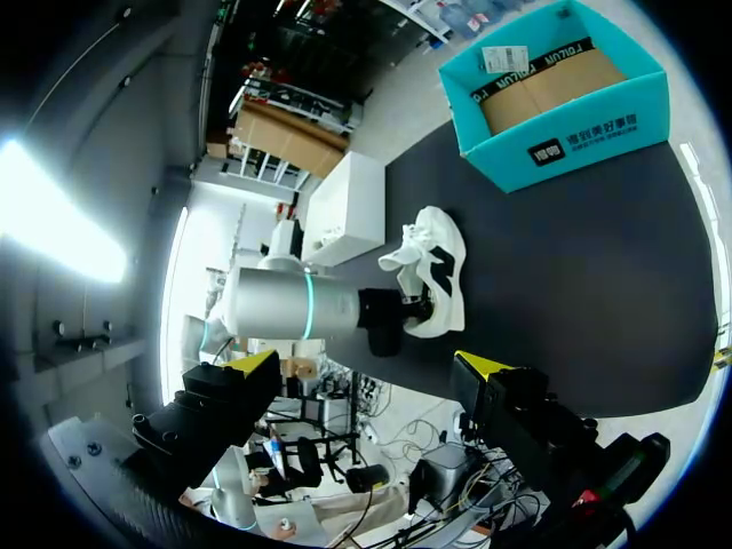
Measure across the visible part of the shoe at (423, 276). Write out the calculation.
Physical span ≈ 14.3 cm
Edge pixels: (400, 286), (464, 260)
Span in pixels = √((464 - 400)² + (286 - 260)²) = 69 px
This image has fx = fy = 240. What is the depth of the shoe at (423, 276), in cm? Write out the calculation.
Depth = focal length × physical span / span in pixels = 240 × 14.3 / 69 = 49.7 cm
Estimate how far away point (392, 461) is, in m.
1.45
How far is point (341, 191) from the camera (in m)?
0.85
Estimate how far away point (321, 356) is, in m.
2.71
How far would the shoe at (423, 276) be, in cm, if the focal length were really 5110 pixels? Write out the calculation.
Depth = focal length × physical span / span in pixels = 5110 × 14.3 / 69 = 1059.0 cm
